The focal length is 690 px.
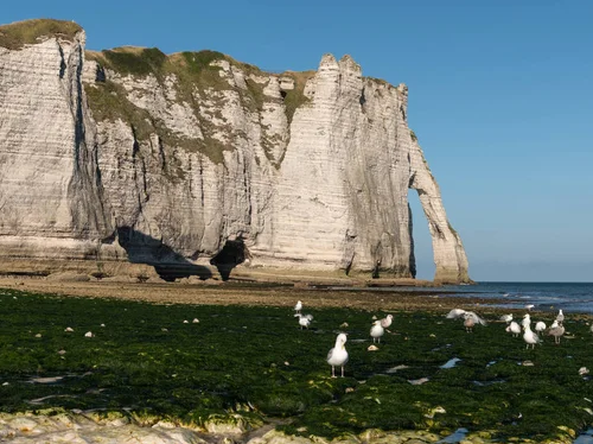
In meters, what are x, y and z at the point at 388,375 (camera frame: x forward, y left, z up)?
(16.62, -2.23, -3.73)

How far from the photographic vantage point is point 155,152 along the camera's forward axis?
252ft

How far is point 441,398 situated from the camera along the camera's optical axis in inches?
523

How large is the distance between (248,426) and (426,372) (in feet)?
25.8

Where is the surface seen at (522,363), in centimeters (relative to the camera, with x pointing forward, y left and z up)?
(1963, -648, -407)

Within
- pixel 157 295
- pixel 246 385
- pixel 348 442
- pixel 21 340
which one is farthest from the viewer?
pixel 157 295

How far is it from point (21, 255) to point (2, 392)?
160ft

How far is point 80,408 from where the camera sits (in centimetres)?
1112

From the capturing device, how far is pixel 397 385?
47.4ft

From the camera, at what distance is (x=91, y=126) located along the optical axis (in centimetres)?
6874

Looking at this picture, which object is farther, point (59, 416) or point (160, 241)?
point (160, 241)

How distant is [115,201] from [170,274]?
32.9ft

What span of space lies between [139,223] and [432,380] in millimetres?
60438

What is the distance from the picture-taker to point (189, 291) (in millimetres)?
49608

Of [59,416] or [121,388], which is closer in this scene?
[59,416]

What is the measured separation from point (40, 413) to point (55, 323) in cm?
1466

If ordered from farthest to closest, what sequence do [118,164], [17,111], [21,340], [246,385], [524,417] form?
[118,164] > [17,111] > [21,340] > [246,385] > [524,417]

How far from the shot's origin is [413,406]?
1228 cm

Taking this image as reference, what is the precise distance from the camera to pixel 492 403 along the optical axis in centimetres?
1290

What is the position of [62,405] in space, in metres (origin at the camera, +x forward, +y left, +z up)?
(11.18, 3.82, -2.99)

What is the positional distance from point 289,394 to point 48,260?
4889 cm

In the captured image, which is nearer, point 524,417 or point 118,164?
point 524,417

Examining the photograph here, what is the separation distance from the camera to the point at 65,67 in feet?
209
